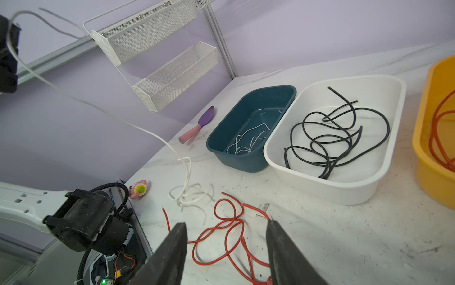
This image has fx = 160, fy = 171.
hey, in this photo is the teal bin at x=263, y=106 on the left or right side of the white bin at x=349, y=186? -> Left
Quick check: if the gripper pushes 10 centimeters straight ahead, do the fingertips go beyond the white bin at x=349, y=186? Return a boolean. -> True
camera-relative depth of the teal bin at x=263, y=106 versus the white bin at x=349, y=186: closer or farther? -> Farther
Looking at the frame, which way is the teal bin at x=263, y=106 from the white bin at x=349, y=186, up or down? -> Up
